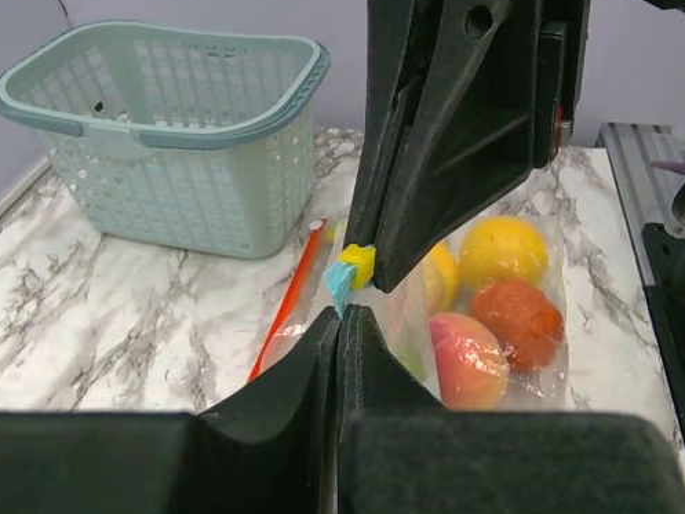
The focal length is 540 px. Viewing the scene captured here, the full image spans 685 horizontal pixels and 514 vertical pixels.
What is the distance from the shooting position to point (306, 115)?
0.537 m

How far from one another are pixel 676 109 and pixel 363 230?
2.321ft

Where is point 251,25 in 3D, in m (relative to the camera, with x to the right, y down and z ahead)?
(-0.121, -0.308, 0.719)

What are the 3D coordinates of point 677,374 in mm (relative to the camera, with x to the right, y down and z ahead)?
(289, 101, 449)

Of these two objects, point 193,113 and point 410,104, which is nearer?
point 410,104

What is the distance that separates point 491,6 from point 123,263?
521 millimetres

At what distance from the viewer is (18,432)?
34 millimetres

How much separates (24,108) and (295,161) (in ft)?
0.787

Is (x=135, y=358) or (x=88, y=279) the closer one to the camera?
(x=135, y=358)

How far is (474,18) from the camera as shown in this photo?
14.9 centimetres

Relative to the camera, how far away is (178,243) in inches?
22.67

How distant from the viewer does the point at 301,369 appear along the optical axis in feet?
0.317

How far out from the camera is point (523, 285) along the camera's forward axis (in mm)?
440

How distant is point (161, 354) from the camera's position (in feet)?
1.623

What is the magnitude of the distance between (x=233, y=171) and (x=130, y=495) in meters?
0.455

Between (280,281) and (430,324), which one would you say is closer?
(430,324)

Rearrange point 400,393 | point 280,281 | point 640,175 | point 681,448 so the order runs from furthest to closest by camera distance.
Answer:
point 640,175, point 280,281, point 681,448, point 400,393

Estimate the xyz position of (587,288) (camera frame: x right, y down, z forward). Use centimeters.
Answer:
(24.4, 3.1, 52.3)

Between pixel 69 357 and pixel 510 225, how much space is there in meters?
0.416

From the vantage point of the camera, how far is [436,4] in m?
0.157

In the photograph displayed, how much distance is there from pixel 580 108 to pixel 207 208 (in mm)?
513

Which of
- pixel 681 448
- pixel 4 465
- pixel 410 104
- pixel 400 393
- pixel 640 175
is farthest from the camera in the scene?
pixel 640 175

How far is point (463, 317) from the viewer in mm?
424
